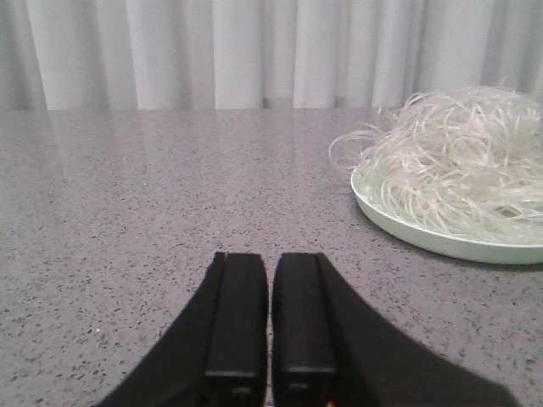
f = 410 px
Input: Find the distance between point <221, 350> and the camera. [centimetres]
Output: 7.4
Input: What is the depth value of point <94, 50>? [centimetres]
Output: 70.3
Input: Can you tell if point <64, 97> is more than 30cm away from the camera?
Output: Yes.
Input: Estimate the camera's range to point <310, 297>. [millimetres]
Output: 95
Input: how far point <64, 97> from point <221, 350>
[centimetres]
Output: 72.2
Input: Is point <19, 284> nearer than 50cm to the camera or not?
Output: Yes.
